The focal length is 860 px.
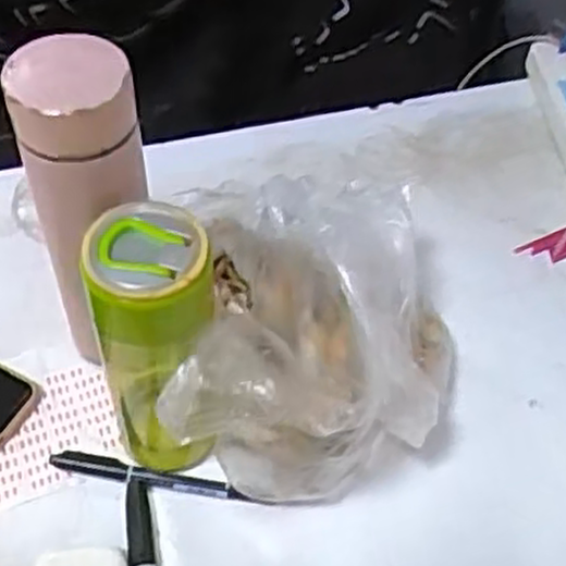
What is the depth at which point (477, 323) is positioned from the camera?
2.100ft

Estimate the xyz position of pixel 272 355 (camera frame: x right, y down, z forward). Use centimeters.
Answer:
(-0.6, 4.0, 47.5)

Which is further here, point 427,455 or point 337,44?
point 337,44

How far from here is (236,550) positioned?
527mm

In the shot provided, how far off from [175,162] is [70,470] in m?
0.300

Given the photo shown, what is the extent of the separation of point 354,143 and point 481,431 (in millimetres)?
300

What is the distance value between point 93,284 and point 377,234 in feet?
0.688

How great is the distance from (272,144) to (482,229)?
19.8cm

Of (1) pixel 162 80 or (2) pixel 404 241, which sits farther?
(1) pixel 162 80

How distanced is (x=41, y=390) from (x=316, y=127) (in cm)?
33.8

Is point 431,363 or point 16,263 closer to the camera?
point 431,363

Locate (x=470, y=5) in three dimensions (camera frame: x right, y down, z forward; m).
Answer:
(0.323, -0.476, 1.470)

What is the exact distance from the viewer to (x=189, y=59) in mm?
1500

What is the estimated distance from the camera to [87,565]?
0.499m

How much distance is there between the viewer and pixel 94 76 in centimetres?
43.1

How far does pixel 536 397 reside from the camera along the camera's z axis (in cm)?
59.5

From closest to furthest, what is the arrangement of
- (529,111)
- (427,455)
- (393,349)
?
(393,349) < (427,455) < (529,111)

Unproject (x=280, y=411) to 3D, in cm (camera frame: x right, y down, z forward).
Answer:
(-0.1, 6.4, 42.9)

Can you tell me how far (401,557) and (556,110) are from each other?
0.426m

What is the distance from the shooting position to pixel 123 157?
0.456 meters

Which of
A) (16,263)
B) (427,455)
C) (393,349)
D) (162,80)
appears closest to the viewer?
(393,349)

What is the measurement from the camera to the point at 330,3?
156.4 cm

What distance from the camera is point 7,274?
0.649 meters
